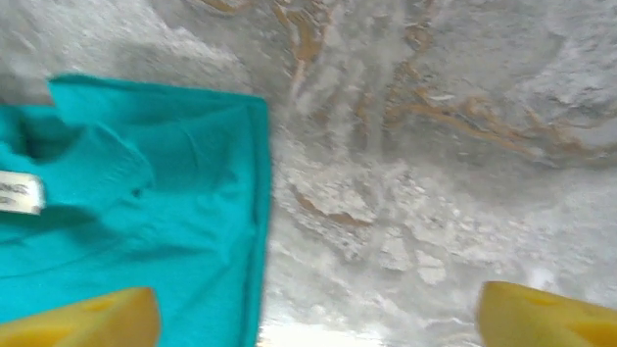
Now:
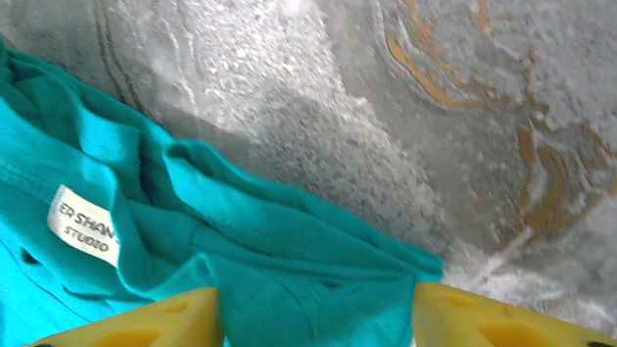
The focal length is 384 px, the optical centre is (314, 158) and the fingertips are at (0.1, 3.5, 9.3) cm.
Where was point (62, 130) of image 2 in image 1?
out of view
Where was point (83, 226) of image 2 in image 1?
out of view
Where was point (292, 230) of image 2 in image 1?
[163, 107]
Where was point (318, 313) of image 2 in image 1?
[196, 144]
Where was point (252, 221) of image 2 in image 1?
[128, 107]
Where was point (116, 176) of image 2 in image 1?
[2, 141]
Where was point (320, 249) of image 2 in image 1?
[185, 112]
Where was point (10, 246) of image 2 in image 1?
out of view
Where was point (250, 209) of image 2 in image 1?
[123, 98]
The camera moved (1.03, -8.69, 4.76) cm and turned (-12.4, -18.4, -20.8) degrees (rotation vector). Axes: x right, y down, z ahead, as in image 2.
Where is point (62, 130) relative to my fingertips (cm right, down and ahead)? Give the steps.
Same point in image 1: out of view, so can't triangulate
Depth by eye ≈ 14.2 cm
Right of the camera ≈ -9.5 cm
Down from the camera ≈ -1.0 cm
Offset = (right, down, depth) − fingertips = (-9.5, -1.0, 14.2) − (0.1, 3.5, 9.3) = (-9.6, -4.5, 4.9) cm
Between the fingers? no
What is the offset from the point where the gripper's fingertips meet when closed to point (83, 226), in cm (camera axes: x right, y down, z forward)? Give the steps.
Same point in image 1: out of view, so can't triangulate
Depth by eye ≈ 13.2 cm
Right of the camera = (x − centre x) × depth / focal length = (83 − 314) × 13.2 / 384 = -7.9 cm
Down from the camera = (y − centre y) × depth / focal length = (226 − 158) × 13.2 / 384 = 2.3 cm
Offset = (right, down, depth) − fingertips = (-7.9, 2.3, 13.2) − (0.1, 3.5, 9.3) = (-8.0, -1.2, 3.9) cm
Between the fingers? no
